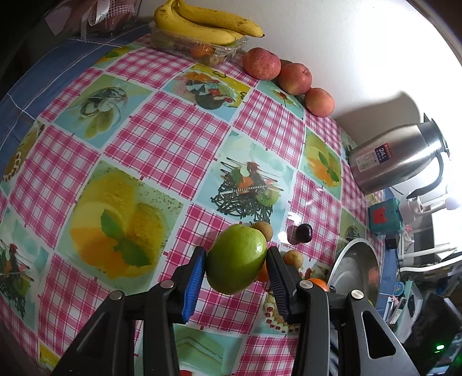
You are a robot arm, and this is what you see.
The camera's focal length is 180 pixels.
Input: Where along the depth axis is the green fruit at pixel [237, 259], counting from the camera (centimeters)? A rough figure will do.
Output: ~10 centimeters
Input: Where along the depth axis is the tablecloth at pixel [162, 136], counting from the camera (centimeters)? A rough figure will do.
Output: ~19 centimeters
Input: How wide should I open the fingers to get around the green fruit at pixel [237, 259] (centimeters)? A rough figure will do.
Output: ~4 centimeters
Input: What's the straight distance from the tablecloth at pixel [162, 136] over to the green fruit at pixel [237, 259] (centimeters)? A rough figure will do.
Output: ~17 centimeters
